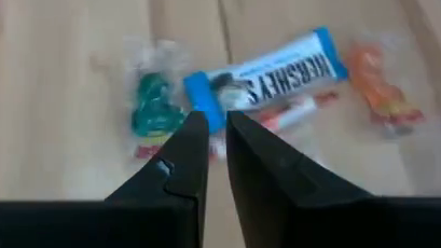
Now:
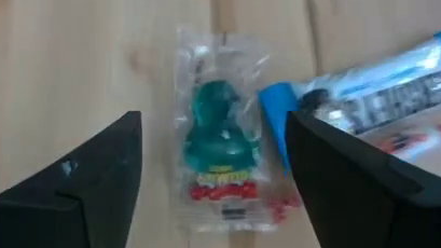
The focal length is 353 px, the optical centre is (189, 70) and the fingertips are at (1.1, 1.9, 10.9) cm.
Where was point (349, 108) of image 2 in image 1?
[247, 86]
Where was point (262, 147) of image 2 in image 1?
[185, 117]
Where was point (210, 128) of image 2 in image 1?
[148, 106]
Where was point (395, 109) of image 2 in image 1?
[281, 85]
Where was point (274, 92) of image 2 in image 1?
[195, 78]
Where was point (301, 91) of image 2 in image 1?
[212, 75]
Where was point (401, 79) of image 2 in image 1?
[285, 63]
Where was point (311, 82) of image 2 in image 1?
[220, 69]
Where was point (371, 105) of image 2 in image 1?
[263, 82]
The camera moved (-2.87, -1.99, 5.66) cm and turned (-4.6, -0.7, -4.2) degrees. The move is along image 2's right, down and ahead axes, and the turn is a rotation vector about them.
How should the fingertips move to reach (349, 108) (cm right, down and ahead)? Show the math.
Match in image 1: (247, 86)
Lens distortion: small
Without the rotation = (247, 86) rotated by (4.6, 0.7, 4.2) degrees = (251, 62)
Shift in x = 251 - 349 = -98 px
Pixels from centre = 251 - 189 = 62 px
Depth = (focal length * move right - pixels from centre * move ahead) / shift = (353 * (-2.87) - 62 * 5.66) / (-98) = (-1013.11 - 350.92) / (-98) = -1364.03 / (-98) = 13.9 cm
Right of the camera = (x - centre x) * depth / focal length = (349 - 189) * 13.9 / 353 = 6.3 cm
Down from the camera = (y - centre y) * depth / focal length = (108 - 70) * 13.9 / 353 = 1.5 cm
From the fingertips = (right, down, depth) - fingertips = (6.3, 1.5, 13.9) - (1.1, 1.9, 10.9) = (5.2, -0.4, 3.0) cm
Is that point where the fingertips would close? no
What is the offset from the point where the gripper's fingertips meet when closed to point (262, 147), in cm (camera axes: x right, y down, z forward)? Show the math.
Match in image 1: (185, 117)
Lens distortion: small
Without the rotation = (185, 117) rotated by (4.6, 0.7, 4.2) degrees = (187, 88)
Shift in x = 187 - 262 = -75 px
Pixels from centre = 187 - 189 = -2 px
Depth = (focal length * move right - pixels from centre * move ahead) / shift = (353 * (-2.87) - (-2) * 5.66) / (-75) = (-1013.11 - (-11.32)) / (-75) = -1001.79 / (-75) = 13.4 cm
Right of the camera = (x - centre x) * depth / focal length = (262 - 189) * 13.4 / 353 = 2.8 cm
Down from the camera = (y - centre y) * depth / focal length = (147 - 70) * 13.4 / 353 = 2.9 cm
From the fingertips = (right, down, depth) - fingertips = (2.8, 2.9, 13.4) - (1.1, 1.9, 10.9) = (1.7, 1.0, 2.5) cm
Is that point where the fingertips would close? no
